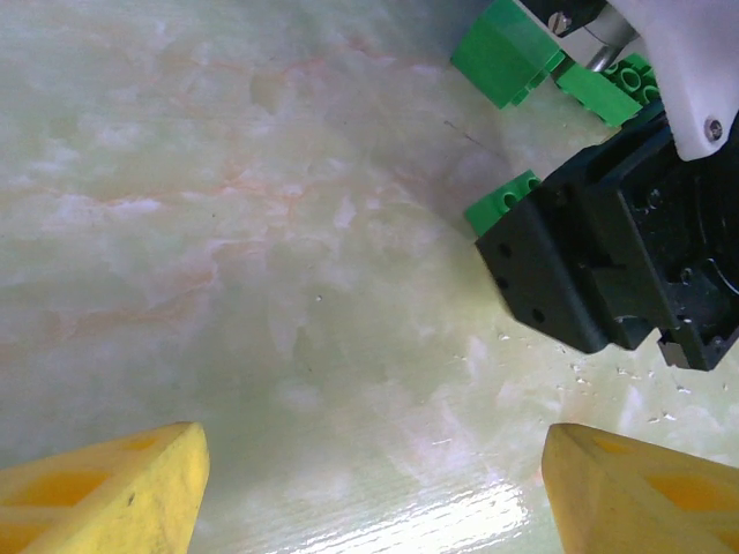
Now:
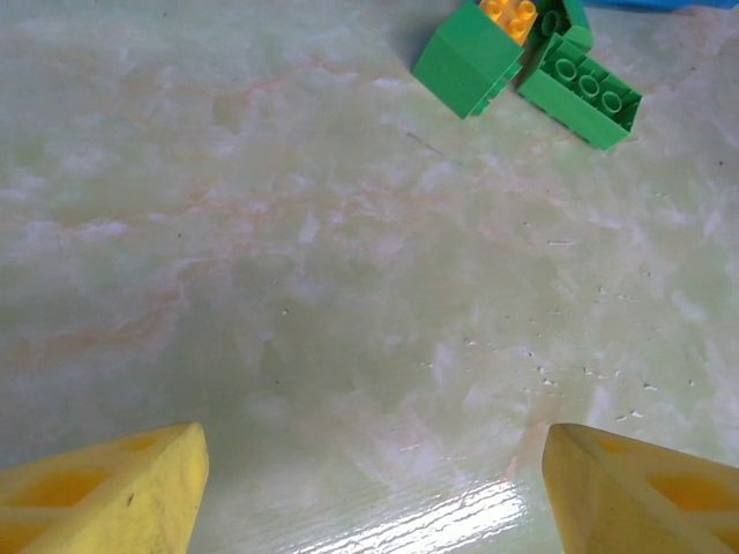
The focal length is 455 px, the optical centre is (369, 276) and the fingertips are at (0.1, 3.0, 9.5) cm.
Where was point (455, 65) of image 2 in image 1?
[496, 52]
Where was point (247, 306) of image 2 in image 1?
[281, 290]
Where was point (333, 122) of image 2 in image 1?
[370, 107]
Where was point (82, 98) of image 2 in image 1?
[118, 71]
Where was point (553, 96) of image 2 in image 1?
[593, 88]
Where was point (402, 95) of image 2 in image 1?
[440, 82]
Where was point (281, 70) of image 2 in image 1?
[319, 52]
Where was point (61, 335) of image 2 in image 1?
[92, 312]
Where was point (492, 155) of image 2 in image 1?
[529, 146]
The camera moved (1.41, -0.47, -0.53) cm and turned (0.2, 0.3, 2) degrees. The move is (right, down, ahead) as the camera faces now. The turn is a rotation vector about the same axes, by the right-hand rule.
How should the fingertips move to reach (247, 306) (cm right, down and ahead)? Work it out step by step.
Same point in image 1: (281, 290)
Lens distortion: small
With the camera's turn undone = (281, 290) rotated by (-0.2, -0.3, -2) degrees = (279, 295)
Parallax in x = 279 − 247 = 32 px
Pixels from centre = 279 − 369 = -90 px
Depth = (focal length × move right − pixels from centre × move ahead) ÷ parallax = (455 × 1.41 − (-90) × (-0.53)) ÷ 32 = (641.55 − 47.7) ÷ 32 = 593.85 ÷ 32 = 18.6 cm
Right of the camera = (x − centre x) × depth ÷ focal length = (247 − 369) × 18.6 ÷ 455 = -5.0 cm
Down from the camera = (y − centre y) × depth ÷ focal length = (306 − 276) × 18.6 ÷ 455 = 1.2 cm
From the fingertips = (right, down, depth) − fingertips = (-5.0, 1.2, 18.6) − (0.1, 3.0, 9.5) = (-5.1, -1.8, 9.1) cm
Between the fingers? no
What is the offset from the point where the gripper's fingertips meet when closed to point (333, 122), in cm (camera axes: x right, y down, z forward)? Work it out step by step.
Same point in image 1: (370, 107)
Lens distortion: small
With the camera's turn undone = (370, 107) rotated by (-0.2, -0.3, -2) degrees = (362, 109)
Parallax in x = 362 − 333 = 29 px
Pixels from centre = 362 − 369 = -7 px
Depth = (focal length × move right − pixels from centre × move ahead) ÷ parallax = (455 × 1.41 − (-7) × (-0.53)) ÷ 29 = (641.55 − 3.71) ÷ 29 = 637.84 ÷ 29 = 22.0 cm
Right of the camera = (x − centre x) × depth ÷ focal length = (333 − 369) × 22.0 ÷ 455 = -1.7 cm
Down from the camera = (y − centre y) × depth ÷ focal length = (122 − 276) × 22.0 ÷ 455 = -7.4 cm
From the fingertips = (right, down, depth) − fingertips = (-1.7, -7.4, 22.0) − (0.1, 3.0, 9.5) = (-1.8, -10.4, 12.5) cm
Between the fingers? no
